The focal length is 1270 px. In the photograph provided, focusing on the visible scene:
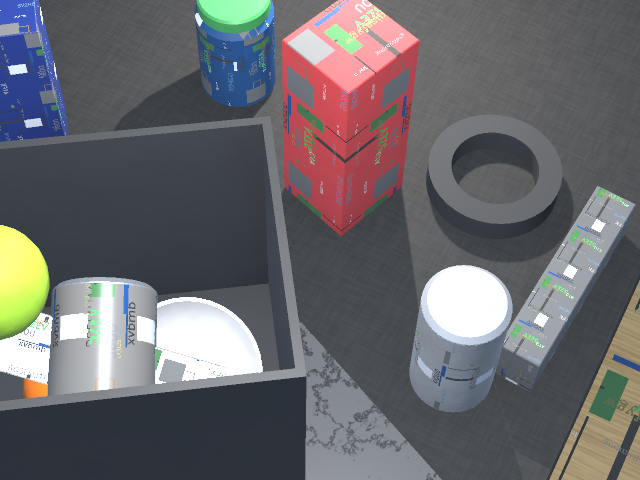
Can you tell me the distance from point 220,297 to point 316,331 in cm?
8.5

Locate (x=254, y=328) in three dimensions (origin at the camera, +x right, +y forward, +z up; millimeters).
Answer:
(-53, 1029, -72)

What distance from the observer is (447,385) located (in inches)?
37.55

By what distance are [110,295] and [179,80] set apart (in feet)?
1.18

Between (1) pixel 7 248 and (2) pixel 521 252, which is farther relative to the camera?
(2) pixel 521 252

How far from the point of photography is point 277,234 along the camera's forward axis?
82.1cm

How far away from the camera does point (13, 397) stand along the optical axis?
3.259 feet

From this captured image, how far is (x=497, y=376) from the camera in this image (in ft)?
3.33

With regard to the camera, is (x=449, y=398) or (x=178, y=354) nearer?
(x=178, y=354)

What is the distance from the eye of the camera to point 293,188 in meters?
1.09

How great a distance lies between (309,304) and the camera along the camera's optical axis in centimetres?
104.6

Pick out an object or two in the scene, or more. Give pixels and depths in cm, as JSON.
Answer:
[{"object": "can", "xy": [102, 335], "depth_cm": 85.5}]

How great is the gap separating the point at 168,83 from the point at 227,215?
0.26m

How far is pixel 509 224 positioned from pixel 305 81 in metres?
0.23

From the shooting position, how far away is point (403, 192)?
110.7 centimetres

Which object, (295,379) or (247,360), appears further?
(247,360)

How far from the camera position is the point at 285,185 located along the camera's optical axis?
1104mm

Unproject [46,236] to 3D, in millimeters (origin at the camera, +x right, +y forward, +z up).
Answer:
(-205, 950, 3)
